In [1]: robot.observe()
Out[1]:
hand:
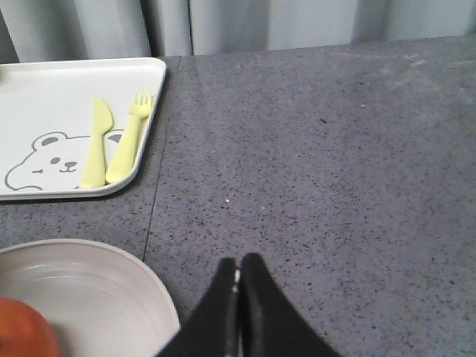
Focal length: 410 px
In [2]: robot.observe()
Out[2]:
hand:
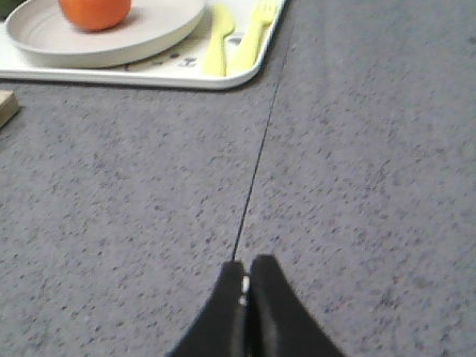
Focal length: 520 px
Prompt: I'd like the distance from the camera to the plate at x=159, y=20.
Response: 55.9 cm

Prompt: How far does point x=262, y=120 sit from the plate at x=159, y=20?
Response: 22.4 cm

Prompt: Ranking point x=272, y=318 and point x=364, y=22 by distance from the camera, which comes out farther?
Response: point x=364, y=22

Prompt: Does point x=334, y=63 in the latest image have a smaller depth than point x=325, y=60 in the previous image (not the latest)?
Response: yes

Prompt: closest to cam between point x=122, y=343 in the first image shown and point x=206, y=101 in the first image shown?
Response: point x=122, y=343 in the first image shown

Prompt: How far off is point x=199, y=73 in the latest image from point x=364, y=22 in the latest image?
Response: 18.9 cm

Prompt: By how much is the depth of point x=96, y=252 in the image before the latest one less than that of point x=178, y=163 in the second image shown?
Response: 7.7 cm

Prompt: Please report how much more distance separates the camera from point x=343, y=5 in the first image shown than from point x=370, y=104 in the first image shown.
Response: 10.6 cm

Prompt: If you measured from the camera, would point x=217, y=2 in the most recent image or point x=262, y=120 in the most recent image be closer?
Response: point x=262, y=120 in the most recent image

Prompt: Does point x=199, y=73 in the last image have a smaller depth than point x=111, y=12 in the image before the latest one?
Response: yes

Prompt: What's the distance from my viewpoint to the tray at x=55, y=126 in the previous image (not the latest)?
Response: 45.6 cm

